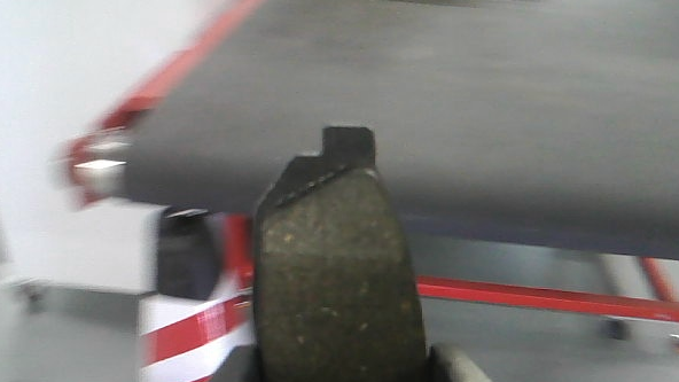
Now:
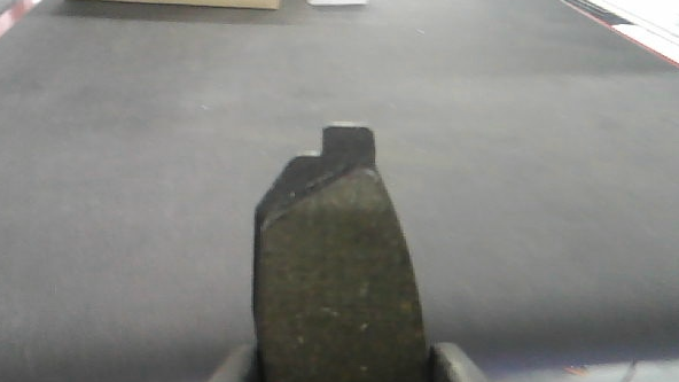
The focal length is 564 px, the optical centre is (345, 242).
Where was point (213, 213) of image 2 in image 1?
[422, 124]
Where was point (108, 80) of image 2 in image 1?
[336, 35]
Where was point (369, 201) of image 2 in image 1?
moved
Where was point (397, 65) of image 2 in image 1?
[570, 43]
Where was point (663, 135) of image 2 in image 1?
out of view
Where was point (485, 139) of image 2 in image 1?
[645, 102]
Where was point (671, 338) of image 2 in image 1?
out of view
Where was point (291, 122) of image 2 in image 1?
[478, 74]
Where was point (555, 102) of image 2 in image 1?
out of view
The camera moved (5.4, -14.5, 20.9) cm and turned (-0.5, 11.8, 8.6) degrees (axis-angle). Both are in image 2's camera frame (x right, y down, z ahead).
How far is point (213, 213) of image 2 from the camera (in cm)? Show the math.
In image 1: (422, 124)
Lens distortion: small
With the camera's turn undone = (422, 124) rotated by (0.5, -11.8, -8.6) degrees = (287, 118)
Parallax in y = 118 − 213 = -95 px
Pixels from centre = 118 − 242 = -124 px
Depth = (focal length × move down − pixels from centre × move ahead) ÷ parallax = (564 × (-14.5) − (-124) × 20.9) ÷ (-95) = (-8178 − (-2591.6)) ÷ (-95) = -5586.4 ÷ (-95) = 58.8 cm
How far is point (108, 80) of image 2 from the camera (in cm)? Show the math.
In image 1: (336, 35)
Lens distortion: small
With the camera's turn undone = (336, 35) rotated by (0.5, -11.8, -8.6) degrees = (185, 36)
Parallax in x = 185 − 108 = 77 px
Pixels from centre = 185 − 345 = -160 px
Depth = (focal length × move right − pixels from centre × move ahead) ÷ parallax = (564 × 5.4 − (-160) × 20.9) ÷ 77 = (3045.6 − (-3344)) ÷ 77 = 6389.6 ÷ 77 = 83.0 cm
